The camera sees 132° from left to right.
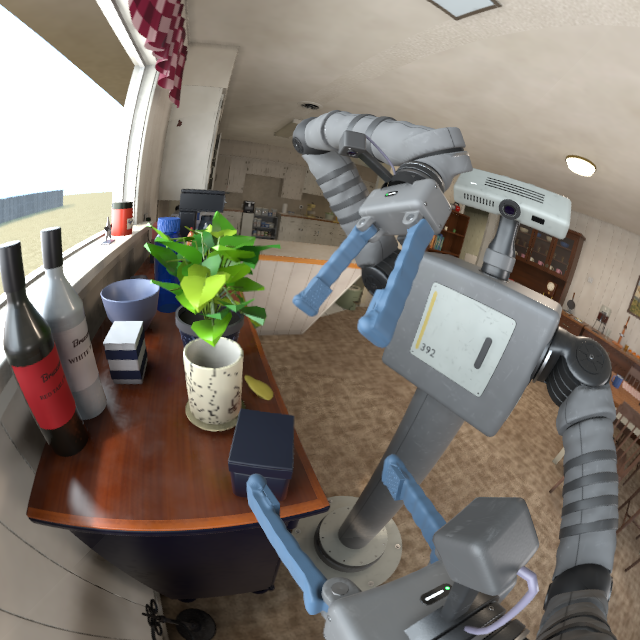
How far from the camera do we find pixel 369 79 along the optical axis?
1556 millimetres

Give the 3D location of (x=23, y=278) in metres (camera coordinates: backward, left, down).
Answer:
(-0.174, 0.320, -0.045)

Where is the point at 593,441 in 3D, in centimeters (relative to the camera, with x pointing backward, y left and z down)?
(-22.9, -38.8, 17.2)

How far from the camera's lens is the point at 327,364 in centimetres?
245.7

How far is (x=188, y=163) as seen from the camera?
4.930ft

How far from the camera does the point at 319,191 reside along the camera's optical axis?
6.14 m

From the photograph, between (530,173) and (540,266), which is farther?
(540,266)

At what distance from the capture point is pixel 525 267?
3.83 metres

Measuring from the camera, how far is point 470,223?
8.03 m

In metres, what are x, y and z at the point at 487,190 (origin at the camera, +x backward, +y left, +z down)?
(-0.379, -0.286, -0.221)

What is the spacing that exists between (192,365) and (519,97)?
2.20 meters

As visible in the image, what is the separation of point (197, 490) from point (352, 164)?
64.3 centimetres

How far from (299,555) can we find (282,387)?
6.521ft

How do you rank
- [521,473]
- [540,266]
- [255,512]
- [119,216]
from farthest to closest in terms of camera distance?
[540,266] > [521,473] > [119,216] > [255,512]

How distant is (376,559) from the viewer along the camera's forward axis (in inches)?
33.89

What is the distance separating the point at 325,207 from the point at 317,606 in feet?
23.96

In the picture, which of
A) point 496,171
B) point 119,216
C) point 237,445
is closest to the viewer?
point 237,445

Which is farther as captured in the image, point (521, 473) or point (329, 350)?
point (329, 350)

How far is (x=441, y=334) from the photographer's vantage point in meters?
0.50

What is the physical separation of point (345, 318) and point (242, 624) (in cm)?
318.7

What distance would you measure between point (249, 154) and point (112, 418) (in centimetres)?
621.5

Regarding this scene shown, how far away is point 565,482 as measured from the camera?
24.3 cm

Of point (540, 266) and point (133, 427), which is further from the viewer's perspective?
point (540, 266)
